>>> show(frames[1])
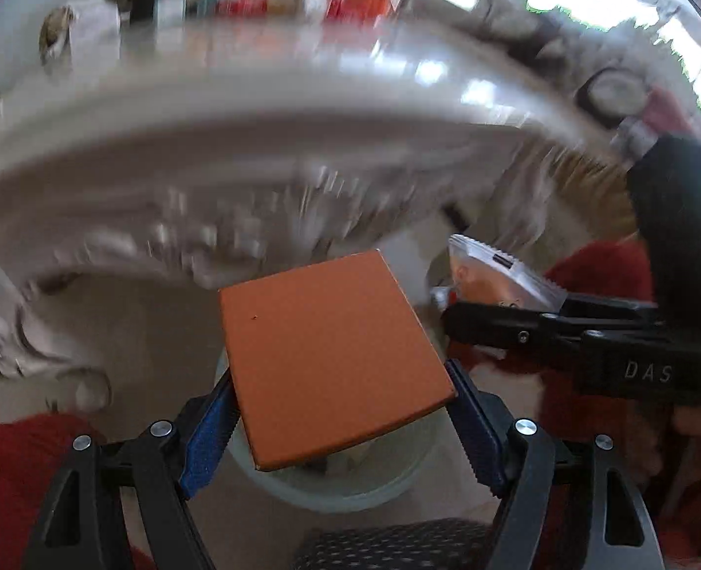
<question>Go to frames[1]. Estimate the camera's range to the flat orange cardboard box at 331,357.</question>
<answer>9.5 centimetres</answer>
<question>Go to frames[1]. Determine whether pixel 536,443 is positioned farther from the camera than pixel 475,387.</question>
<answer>no</answer>
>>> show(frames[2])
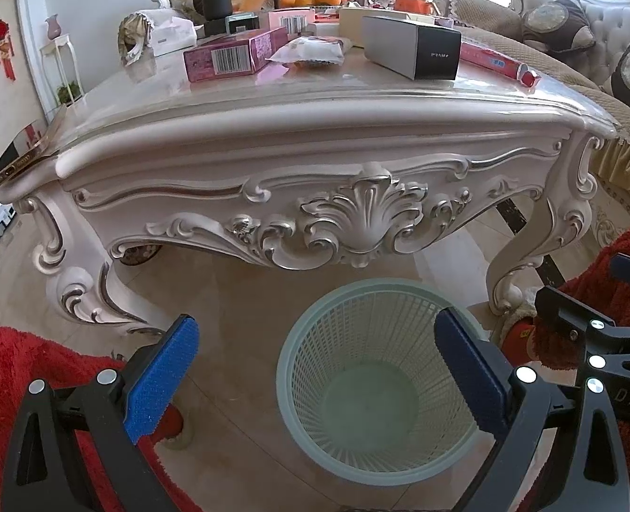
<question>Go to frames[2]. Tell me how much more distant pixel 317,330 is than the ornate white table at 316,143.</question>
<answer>15.8 centimetres</answer>
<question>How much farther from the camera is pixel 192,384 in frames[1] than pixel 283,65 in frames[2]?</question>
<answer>27.3 centimetres</answer>
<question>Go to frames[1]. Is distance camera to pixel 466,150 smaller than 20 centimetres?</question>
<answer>no</answer>
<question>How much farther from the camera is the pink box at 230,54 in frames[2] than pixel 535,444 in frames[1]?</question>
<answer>10.5 centimetres</answer>
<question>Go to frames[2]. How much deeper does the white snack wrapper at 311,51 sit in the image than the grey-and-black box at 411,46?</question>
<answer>2.2 centimetres</answer>
